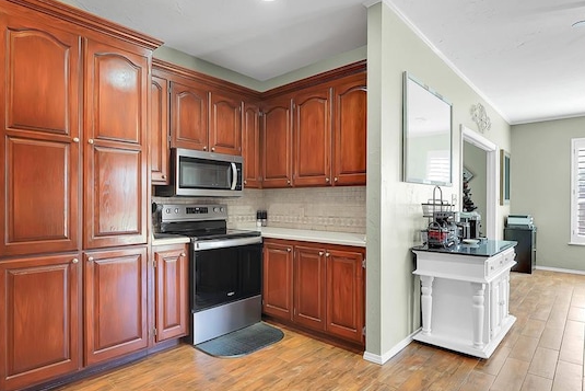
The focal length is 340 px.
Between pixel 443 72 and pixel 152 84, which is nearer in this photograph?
pixel 152 84

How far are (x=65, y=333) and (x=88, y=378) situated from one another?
0.41 m

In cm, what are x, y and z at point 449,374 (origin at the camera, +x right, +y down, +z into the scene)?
(112, 127, 236)

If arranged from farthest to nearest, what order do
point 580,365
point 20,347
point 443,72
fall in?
point 443,72, point 580,365, point 20,347

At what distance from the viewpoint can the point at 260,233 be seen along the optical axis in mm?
3410

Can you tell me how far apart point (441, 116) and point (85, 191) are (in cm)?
318

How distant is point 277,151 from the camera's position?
3817mm

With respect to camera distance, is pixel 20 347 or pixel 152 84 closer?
pixel 20 347

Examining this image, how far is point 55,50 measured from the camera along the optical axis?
7.24 ft

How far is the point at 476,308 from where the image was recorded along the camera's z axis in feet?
8.48

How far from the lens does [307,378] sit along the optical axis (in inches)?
91.8

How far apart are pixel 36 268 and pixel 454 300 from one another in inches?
118

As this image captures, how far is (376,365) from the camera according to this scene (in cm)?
250

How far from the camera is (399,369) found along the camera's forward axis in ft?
7.96

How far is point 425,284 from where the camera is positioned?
2888 millimetres

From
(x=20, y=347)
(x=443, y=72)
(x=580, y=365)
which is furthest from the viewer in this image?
(x=443, y=72)

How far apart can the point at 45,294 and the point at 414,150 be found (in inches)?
114

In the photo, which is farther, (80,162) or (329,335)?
(329,335)

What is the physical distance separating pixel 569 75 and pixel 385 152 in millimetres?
3086

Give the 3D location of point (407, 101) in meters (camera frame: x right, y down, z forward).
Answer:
(0.96, -0.78, 2.83)

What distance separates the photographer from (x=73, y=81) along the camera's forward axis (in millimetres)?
2279

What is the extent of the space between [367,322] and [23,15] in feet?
9.92

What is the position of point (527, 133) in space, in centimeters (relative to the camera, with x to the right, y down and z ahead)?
(434, -114, 622)
